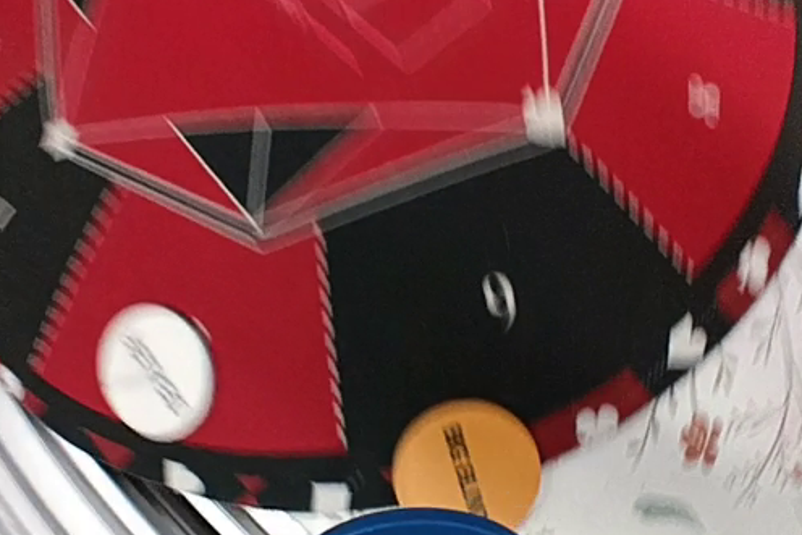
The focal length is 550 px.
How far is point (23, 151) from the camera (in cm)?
20.3
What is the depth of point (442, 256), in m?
0.183
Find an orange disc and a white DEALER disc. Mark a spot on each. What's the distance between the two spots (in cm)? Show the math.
Orange disc: at (464, 454), depth ≈ 17.4 cm
White DEALER disc: at (156, 374), depth ≈ 18.7 cm
Gap across the image ≈ 11.3 cm
Depth gap = 18.7 − 17.4 = 1.3 cm
Total distance = √(gap across the image² + depth gap²) = √(11.3² + 1.3²) = 11.4 cm
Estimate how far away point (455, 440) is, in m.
0.174
